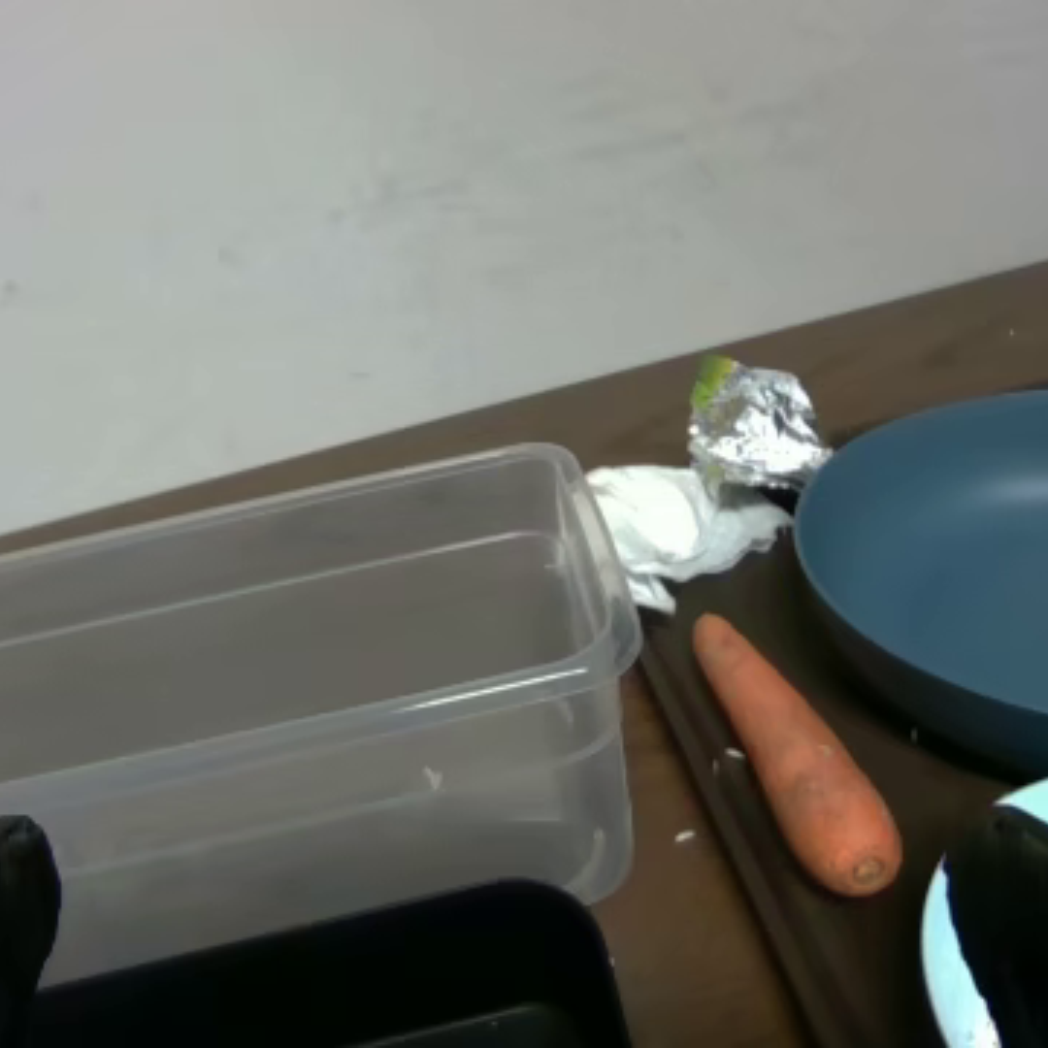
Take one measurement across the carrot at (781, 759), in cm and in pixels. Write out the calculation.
Physical span: about 2.6 cm
Edge pixels: (757, 776), (827, 729)
Apparent span = sqrt((827 - 757)^2 + (776 - 729)^2) = 84 px
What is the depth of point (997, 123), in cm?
61.0
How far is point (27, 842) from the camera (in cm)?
9.1
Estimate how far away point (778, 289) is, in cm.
63.4
